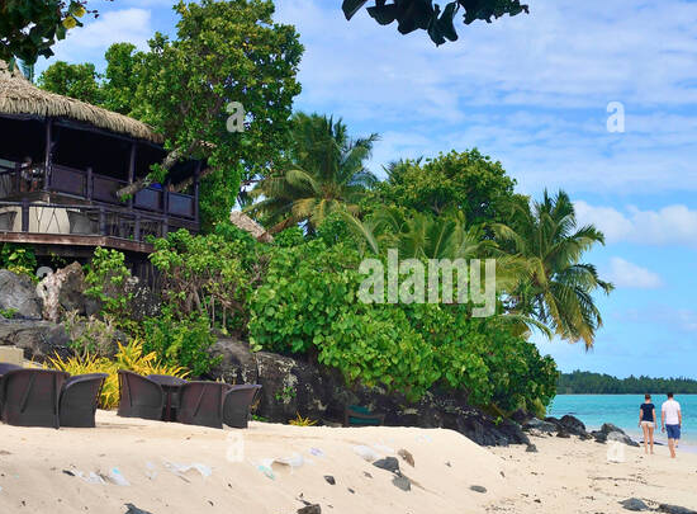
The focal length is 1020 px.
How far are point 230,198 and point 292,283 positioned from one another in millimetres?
12830

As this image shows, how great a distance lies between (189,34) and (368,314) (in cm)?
1445

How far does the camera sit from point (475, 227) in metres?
30.5

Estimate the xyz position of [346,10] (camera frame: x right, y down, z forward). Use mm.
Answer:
(0, -1005, 4316)

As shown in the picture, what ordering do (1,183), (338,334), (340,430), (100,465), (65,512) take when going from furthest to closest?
(1,183) → (338,334) → (340,430) → (100,465) → (65,512)

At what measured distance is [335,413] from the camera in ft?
69.2

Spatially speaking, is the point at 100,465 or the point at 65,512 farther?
the point at 100,465

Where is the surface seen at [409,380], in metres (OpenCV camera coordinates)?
(1.35, 2.68, 21.97)

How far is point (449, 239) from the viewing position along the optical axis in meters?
26.4

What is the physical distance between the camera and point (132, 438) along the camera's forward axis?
1222cm

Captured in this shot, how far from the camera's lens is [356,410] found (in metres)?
21.3

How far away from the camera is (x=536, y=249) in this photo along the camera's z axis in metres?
39.9

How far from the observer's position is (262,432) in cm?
1561

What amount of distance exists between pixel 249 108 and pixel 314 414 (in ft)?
45.5

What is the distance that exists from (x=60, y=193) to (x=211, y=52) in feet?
22.0

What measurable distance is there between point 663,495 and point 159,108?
1979cm

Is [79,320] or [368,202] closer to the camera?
[79,320]

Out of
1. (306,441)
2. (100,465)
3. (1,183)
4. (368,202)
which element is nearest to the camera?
(100,465)

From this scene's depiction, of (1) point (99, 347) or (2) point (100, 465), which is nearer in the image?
(2) point (100, 465)

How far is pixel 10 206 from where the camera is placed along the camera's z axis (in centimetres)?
2589

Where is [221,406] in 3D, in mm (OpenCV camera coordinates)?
(-1875, 2235, 15183)

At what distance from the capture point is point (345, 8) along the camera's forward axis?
4.31 m

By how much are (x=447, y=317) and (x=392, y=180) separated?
24.0 metres
